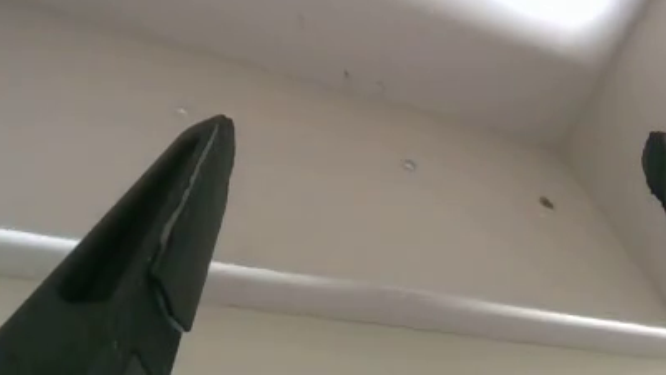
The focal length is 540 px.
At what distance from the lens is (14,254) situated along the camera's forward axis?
0.514 feet

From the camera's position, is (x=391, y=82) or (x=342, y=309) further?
(x=391, y=82)

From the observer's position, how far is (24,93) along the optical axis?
200 millimetres

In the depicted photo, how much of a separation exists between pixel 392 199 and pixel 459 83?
0.097 meters

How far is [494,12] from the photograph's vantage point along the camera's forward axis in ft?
0.850

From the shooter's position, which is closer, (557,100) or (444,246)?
(444,246)

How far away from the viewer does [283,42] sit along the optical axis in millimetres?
266

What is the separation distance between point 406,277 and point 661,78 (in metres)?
0.156

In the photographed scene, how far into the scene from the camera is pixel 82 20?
0.252 m

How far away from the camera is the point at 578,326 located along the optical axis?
0.192m

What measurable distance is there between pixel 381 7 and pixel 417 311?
5.88 inches

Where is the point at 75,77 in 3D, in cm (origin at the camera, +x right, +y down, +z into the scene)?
(-9.6, -4.2, 21.7)

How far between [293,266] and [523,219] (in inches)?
4.44

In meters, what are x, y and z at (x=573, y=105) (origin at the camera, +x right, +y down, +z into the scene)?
(0.135, -0.046, 0.287)

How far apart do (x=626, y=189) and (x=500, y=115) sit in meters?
0.081

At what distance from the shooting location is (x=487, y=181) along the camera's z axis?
253 mm

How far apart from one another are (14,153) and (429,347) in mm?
142

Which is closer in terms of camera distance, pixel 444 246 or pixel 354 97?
pixel 444 246

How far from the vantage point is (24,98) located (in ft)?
0.648

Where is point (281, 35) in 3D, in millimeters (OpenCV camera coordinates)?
(-24, -74, 264)

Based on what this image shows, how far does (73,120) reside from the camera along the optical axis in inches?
7.79
